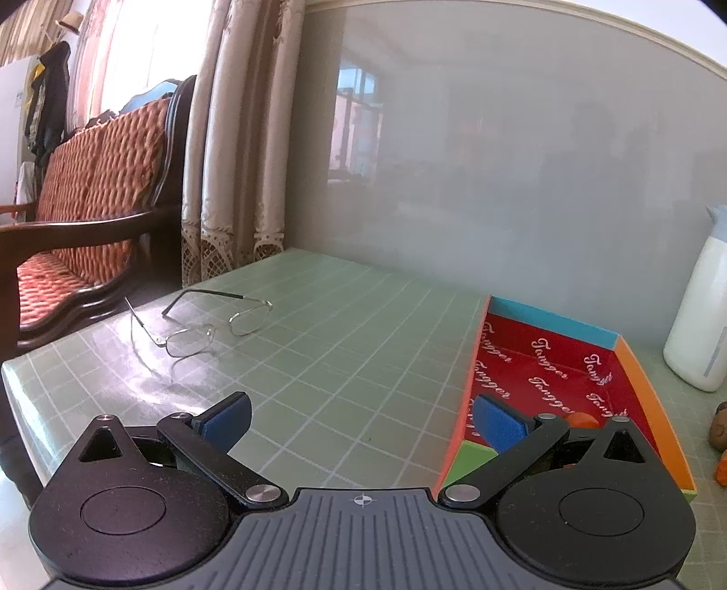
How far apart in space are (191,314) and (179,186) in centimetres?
44.4

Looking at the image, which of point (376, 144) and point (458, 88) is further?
point (376, 144)

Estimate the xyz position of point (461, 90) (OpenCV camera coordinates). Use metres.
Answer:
(0.162, -0.364, 0.447)

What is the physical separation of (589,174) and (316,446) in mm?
523

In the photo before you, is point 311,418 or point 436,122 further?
point 436,122

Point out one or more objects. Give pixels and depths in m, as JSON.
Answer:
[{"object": "wooden cushioned chair", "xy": [91, 204], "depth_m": 0.749}, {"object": "orange fruit", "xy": [583, 419], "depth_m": 0.210}, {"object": "red-lined box", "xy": [545, 363], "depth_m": 0.337}]

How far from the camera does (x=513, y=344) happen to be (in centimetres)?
35.1

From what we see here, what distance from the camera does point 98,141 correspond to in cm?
76.4

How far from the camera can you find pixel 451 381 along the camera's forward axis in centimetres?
29.7

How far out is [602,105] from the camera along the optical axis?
0.349 m

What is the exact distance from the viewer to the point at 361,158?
0.564m

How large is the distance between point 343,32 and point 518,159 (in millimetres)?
414

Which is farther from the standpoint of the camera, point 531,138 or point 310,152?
point 310,152

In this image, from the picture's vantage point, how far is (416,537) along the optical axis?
49mm

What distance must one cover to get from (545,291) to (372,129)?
404 millimetres

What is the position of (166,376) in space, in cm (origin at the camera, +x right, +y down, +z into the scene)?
(-16.2, 5.2, 24.4)

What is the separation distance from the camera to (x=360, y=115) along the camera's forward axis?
1.757 ft

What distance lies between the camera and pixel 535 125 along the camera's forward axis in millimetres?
417
